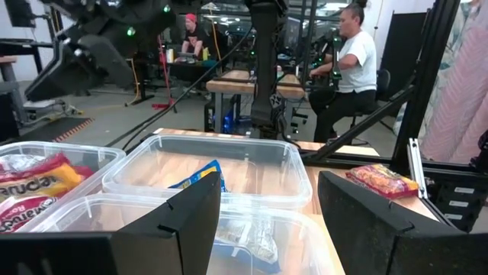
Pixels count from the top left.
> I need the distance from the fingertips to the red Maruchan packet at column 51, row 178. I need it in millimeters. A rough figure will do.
291
